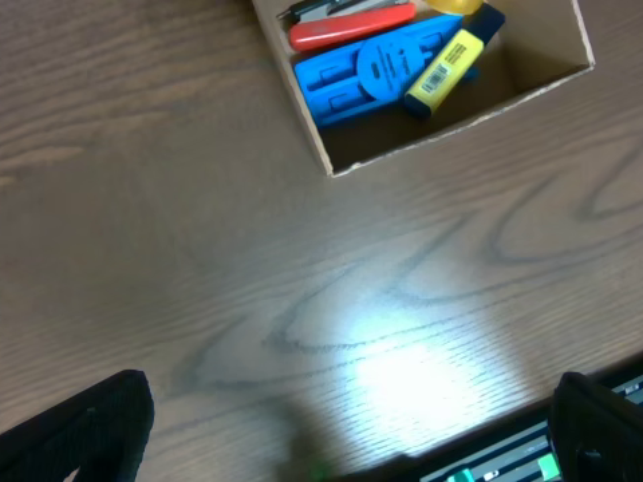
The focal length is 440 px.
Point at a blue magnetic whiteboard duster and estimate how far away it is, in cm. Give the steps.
Position in the image: (358, 78)
Endpoints: (375, 37), (397, 100)
Size in pixels = √((397 - 375)² + (100 - 37)²) = 67 px
Actual size ≈ 5.1 cm
Distance from the camera = focal length × actual size / size in pixels = 440 × 5.1 / 67 = 33.5 cm
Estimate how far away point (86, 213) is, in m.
0.361
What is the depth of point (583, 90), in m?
0.386
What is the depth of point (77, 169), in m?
0.356
